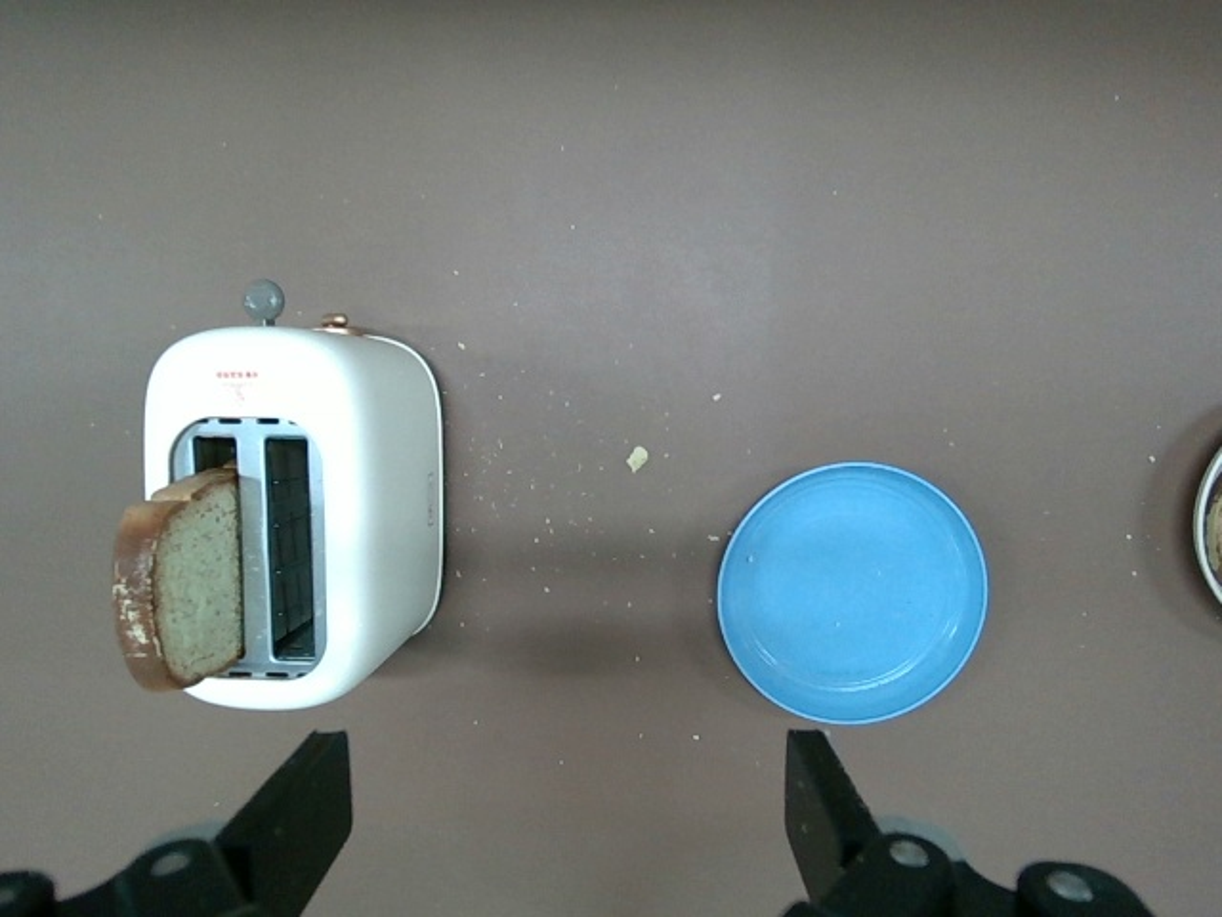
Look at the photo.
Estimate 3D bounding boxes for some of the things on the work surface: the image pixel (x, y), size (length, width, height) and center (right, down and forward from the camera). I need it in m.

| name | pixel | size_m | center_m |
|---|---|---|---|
| blue plate | [852, 593] | [0.193, 0.192, 0.017] | [0.180, 0.102, 0.554] |

